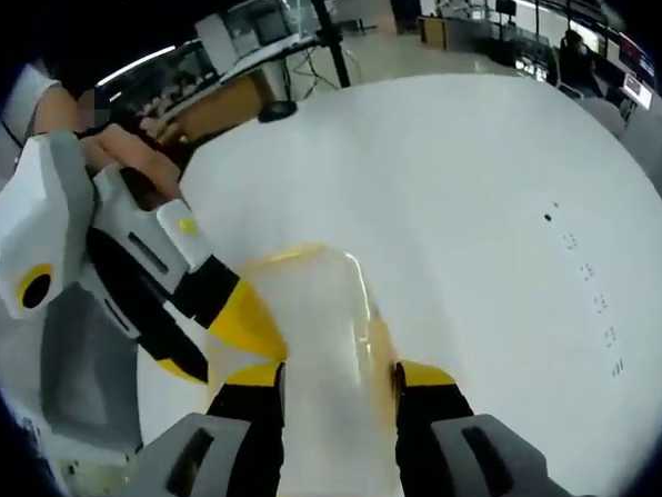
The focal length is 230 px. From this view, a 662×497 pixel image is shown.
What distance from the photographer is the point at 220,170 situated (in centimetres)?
41.6

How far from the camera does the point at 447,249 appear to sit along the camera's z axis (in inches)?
8.39

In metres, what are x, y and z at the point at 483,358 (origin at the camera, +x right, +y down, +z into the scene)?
(0.128, 0.092, 0.151)

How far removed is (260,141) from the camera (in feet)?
1.426

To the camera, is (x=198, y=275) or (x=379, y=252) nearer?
(x=198, y=275)

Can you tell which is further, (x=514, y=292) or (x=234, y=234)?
(x=234, y=234)

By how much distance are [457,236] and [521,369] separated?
0.490ft

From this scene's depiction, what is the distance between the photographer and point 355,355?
0.185 metres

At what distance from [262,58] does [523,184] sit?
64.0 centimetres

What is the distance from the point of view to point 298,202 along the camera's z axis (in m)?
0.300

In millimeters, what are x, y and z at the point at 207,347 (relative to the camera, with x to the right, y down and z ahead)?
(-141, 111, 222)

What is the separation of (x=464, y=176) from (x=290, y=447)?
0.357 meters

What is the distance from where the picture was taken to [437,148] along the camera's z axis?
0.295 meters

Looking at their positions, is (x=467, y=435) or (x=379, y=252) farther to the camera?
(x=379, y=252)

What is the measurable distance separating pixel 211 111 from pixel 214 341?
72.06 inches

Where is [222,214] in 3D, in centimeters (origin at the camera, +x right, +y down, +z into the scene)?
(-16.8, -5.4, 33.6)

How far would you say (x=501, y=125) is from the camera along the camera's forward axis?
300mm

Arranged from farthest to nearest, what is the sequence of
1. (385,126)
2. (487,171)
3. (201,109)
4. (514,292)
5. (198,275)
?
1. (201,109)
2. (385,126)
3. (487,171)
4. (514,292)
5. (198,275)

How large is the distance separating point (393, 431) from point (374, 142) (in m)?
0.365

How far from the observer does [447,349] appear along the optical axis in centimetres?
16.6

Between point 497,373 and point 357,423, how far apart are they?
0.411 ft

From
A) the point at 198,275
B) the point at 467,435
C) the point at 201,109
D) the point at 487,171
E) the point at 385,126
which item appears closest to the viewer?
the point at 467,435

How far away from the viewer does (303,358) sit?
0.194m
